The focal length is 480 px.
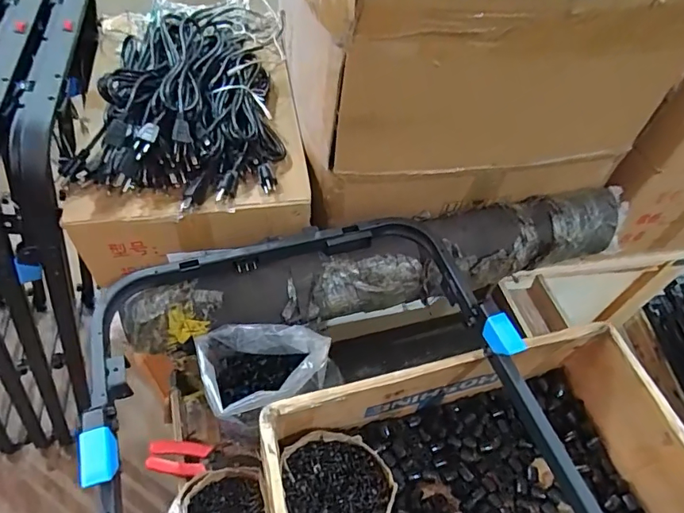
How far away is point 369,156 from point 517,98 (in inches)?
8.32

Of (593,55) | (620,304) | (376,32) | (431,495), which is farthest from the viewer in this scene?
(620,304)

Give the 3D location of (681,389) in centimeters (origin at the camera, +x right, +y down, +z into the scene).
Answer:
(103.2, 40.4, 145.0)

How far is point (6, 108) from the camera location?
61.9cm

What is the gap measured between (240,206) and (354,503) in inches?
17.02

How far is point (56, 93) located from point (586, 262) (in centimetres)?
99.2

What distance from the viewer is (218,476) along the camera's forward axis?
67.1cm

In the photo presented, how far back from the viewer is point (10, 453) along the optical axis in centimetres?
128.6

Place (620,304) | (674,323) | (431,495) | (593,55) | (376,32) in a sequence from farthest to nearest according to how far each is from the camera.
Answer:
(674,323) → (620,304) → (431,495) → (593,55) → (376,32)

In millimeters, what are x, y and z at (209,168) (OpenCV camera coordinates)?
(-192, -128, 694)

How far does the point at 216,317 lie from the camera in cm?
68.8

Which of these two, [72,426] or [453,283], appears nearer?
[453,283]

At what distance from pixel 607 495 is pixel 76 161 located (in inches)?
35.14

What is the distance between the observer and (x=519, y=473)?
2.349ft

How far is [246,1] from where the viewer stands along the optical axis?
928 mm

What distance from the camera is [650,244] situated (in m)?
0.993

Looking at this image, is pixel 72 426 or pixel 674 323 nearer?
pixel 72 426

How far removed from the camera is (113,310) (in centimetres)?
63.3

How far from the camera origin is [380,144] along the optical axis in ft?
2.190

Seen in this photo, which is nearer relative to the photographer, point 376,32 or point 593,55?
point 376,32

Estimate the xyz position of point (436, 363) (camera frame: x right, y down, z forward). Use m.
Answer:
(0.126, 0.143, 0.636)

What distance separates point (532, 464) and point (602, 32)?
604 mm

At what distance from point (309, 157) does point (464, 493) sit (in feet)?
1.794
